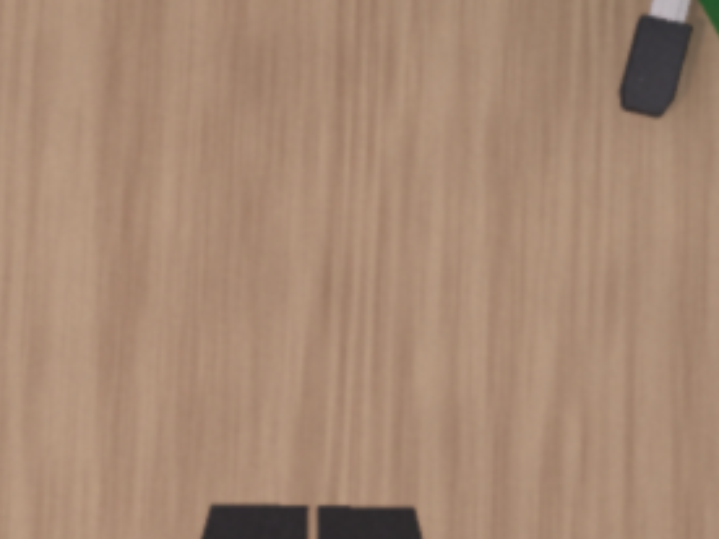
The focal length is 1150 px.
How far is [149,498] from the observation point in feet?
1.363

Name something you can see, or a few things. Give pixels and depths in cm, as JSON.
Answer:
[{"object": "plug", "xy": [657, 50], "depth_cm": 39.4}]

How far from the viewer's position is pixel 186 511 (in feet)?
1.357

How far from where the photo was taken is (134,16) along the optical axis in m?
0.426

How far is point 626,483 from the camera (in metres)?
0.398

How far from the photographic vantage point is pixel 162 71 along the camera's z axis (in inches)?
16.68

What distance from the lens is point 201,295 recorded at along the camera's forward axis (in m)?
0.417
